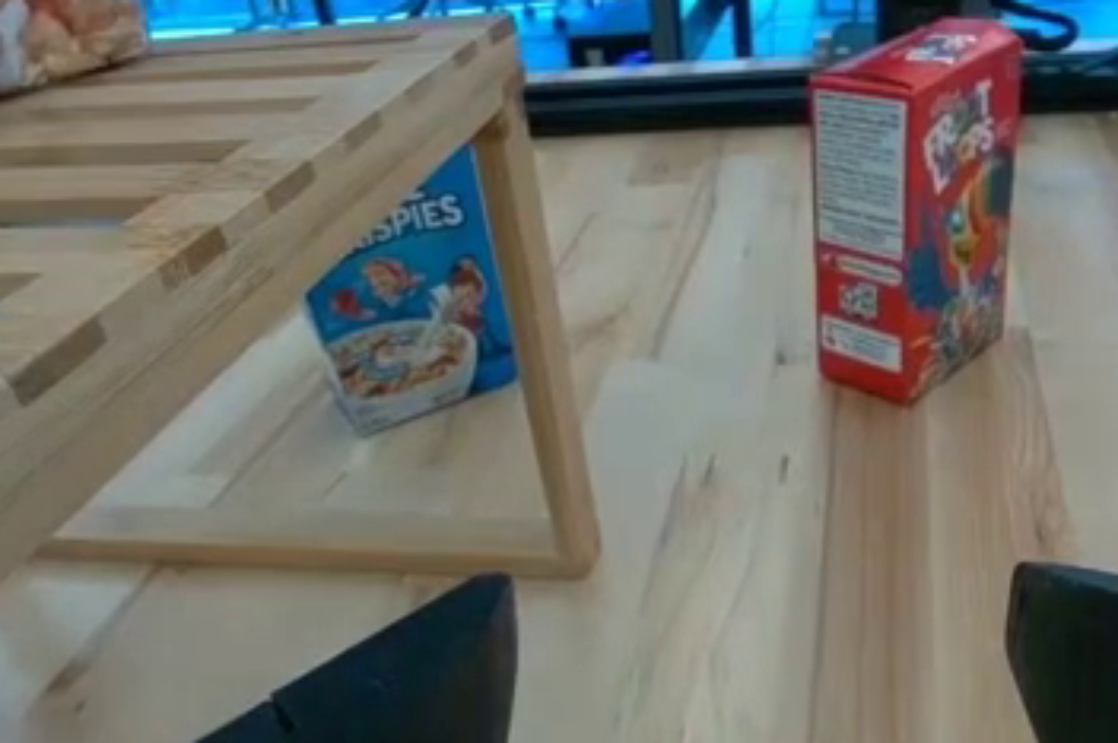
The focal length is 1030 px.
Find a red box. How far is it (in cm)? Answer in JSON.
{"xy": [913, 106], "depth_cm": 34.2}
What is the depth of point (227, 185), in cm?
16.1
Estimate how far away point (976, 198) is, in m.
0.39
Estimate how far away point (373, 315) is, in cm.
41.0
